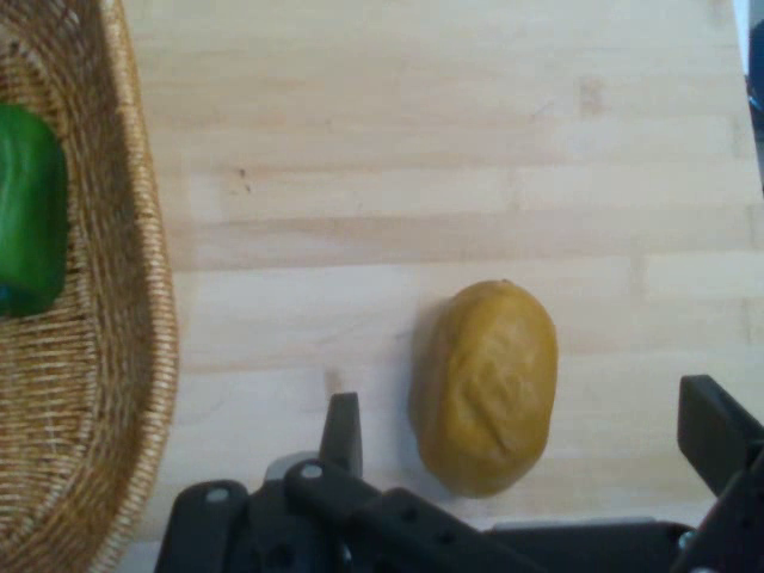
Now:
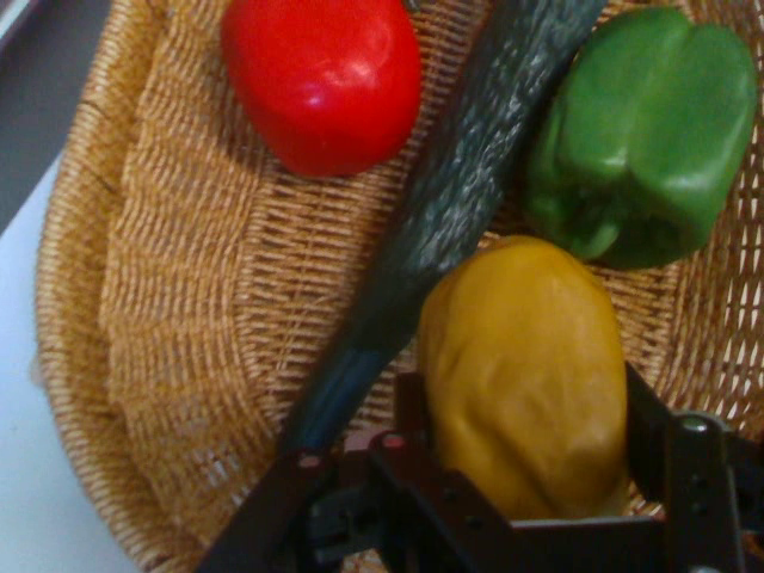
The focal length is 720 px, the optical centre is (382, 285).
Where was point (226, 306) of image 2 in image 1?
out of view
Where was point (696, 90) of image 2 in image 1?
out of view
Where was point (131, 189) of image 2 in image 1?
out of view
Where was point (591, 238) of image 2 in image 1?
out of view
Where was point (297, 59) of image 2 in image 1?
out of view
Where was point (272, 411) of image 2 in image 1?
out of view
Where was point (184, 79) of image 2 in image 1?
out of view
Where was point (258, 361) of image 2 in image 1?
out of view
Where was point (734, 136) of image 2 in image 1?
[4, 201]
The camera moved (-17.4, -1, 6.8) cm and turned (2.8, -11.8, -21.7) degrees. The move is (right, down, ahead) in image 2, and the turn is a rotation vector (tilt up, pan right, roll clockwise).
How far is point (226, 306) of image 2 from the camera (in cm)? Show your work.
In image 1: out of view, so can't triangulate
Depth ≈ 28.3 cm
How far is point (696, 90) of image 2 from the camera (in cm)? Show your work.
In image 1: out of view, so can't triangulate
Depth ≈ 23.4 cm
